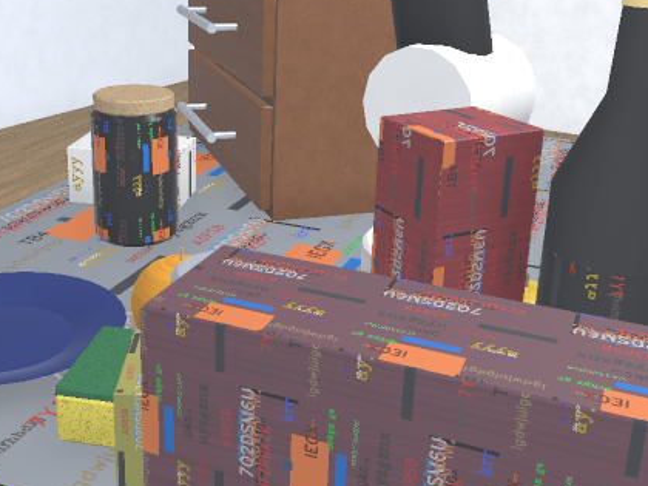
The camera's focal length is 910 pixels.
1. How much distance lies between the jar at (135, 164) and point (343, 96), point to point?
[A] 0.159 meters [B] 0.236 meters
B
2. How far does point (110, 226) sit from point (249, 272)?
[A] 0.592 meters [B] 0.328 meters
A
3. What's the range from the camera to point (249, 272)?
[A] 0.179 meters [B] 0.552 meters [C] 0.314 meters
C
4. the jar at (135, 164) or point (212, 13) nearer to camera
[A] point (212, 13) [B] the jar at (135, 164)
B
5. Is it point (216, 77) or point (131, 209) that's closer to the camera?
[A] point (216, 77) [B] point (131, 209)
B
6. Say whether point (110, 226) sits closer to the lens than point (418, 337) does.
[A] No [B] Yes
A
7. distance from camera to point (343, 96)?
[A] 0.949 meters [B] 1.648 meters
A
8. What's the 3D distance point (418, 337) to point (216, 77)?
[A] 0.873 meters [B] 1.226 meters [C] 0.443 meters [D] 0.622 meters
A
